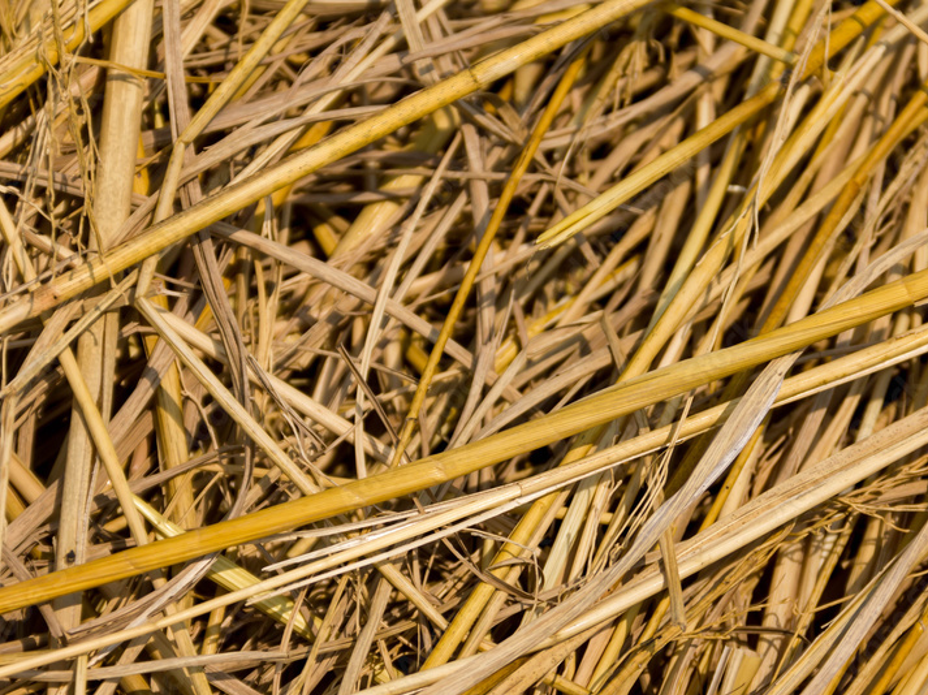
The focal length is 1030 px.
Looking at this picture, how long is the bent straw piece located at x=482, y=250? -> around 6.8 centimeters
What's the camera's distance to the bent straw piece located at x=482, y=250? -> around 15.2 centimeters
